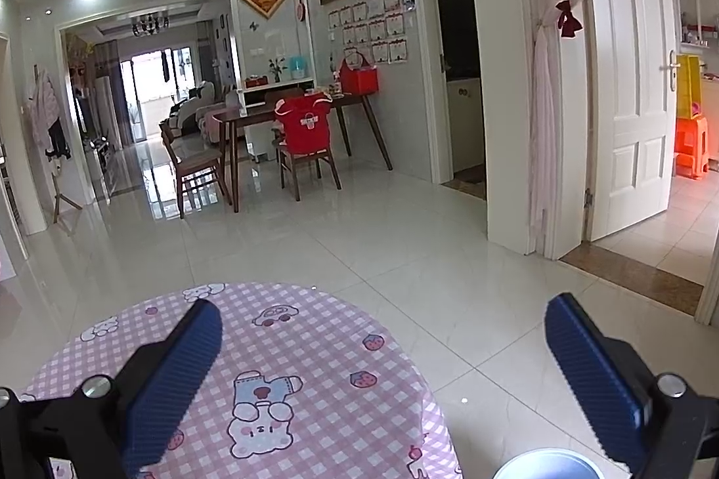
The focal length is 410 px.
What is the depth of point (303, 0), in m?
4.35
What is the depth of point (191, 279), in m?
2.10
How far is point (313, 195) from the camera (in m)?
3.22
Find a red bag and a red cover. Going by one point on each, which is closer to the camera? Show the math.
Red bag: at (358, 81), depth: about 344.8 cm
Red cover: at (303, 117), depth: about 298.9 cm
Depths: 298.9 < 344.8
Closer to the camera: red cover
